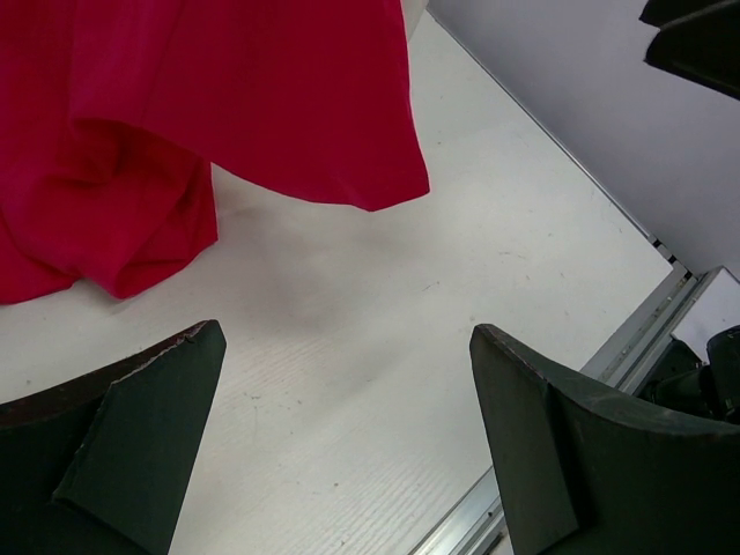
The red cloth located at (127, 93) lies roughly 21.3 centimeters from the fingertips.
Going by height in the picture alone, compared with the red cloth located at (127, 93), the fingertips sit lower.
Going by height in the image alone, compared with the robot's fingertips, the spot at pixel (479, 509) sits lower.
